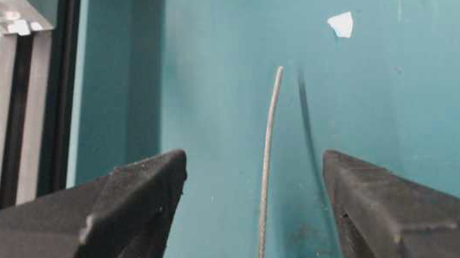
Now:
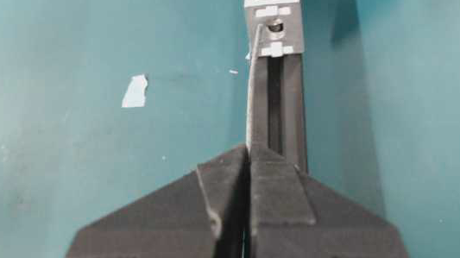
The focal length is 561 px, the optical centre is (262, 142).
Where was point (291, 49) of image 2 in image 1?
[39, 26]
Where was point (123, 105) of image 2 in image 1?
out of view
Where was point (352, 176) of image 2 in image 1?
[133, 150]
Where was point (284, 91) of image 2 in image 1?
[30, 76]
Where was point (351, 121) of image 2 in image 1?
[140, 86]
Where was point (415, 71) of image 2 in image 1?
[214, 25]
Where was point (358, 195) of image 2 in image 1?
hidden
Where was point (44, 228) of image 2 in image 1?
out of view
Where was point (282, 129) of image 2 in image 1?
[25, 121]
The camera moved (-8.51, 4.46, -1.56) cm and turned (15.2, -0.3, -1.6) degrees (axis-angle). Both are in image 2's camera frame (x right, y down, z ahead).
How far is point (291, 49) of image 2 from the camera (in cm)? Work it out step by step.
In image 1: (39, 26)
Lens distortion: small
Without the rotation = (39, 26) rotated by (-15.2, 0.3, 1.6) degrees = (48, 171)
Parallax in x = 48 - 291 = -243 px
Pixels from centre = 48 - 262 = -214 px
Depth = (focal length · move right - pixels from centre · move ahead) / parallax = (561 · (-8.51) - (-214) · (-1.56)) / (-243) = (-4774.11 - 333.84) / (-243) = -5107.95 / (-243) = 21.0 cm
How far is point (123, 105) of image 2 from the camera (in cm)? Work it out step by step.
In image 1: out of view, so can't triangulate
Depth ≈ 25.5 cm
